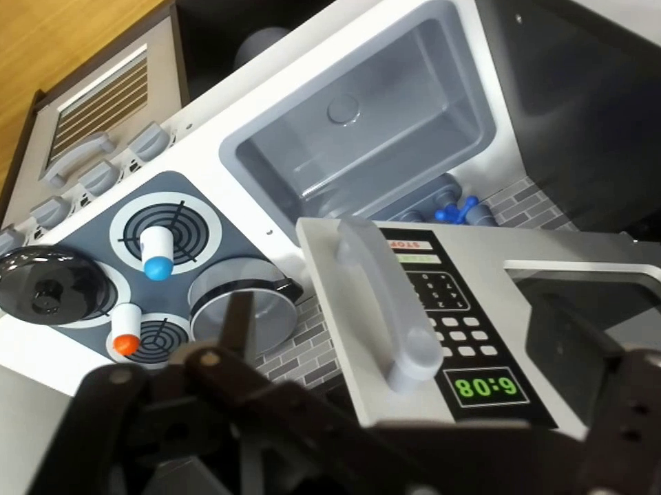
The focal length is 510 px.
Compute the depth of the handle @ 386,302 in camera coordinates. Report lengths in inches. Its depth is about 8.7 in.
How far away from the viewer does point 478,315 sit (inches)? Somewhere near 10.8 in.
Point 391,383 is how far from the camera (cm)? 21.8 cm or so.
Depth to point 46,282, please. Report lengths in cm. Maybe 52.2 cm.
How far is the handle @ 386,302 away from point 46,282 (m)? It's about 0.446 m.
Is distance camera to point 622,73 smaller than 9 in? no
